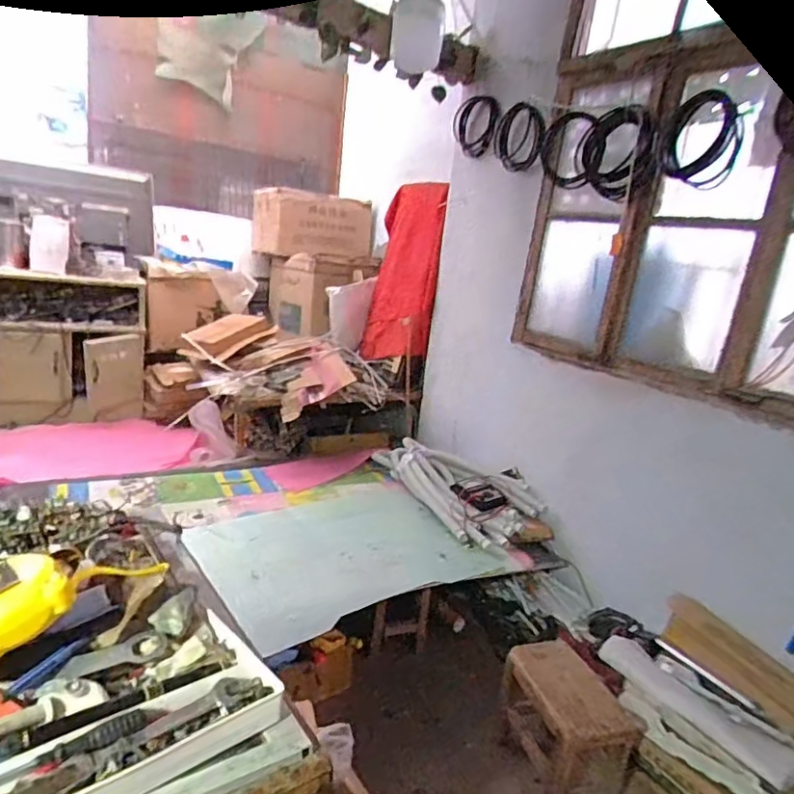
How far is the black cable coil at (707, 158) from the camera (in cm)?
139.0
